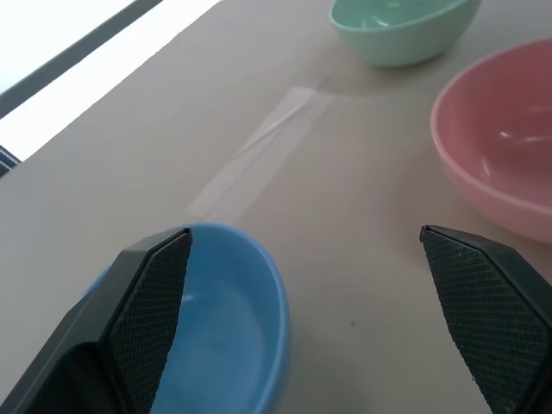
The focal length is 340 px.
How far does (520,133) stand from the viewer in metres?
0.224

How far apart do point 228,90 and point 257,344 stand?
1.087ft

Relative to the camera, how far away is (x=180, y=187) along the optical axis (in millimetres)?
344

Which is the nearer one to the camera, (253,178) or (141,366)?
(141,366)

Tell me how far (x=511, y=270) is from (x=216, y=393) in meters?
0.170

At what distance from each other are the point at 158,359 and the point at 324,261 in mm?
162

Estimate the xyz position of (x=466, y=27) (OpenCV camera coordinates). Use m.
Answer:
(0.155, -0.149, 0.275)

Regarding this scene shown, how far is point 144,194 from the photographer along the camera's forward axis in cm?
36.1

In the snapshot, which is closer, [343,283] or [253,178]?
[343,283]

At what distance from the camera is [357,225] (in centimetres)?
23.4

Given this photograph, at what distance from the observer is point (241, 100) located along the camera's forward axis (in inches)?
15.79

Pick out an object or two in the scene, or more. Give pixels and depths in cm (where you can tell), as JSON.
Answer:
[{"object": "pink bowl", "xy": [499, 147], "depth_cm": 22.4}, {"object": "blue bowl", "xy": [228, 337], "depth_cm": 20.8}, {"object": "counter", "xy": [173, 147]}]

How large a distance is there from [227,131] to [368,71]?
159 mm

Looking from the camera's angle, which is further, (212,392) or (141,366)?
(212,392)

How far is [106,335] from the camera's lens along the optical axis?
0.058 m

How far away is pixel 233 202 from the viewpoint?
11.85 inches

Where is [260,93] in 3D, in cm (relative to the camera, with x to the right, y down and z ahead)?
(-1.9, -13.4, 39.5)

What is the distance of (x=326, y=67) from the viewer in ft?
1.231
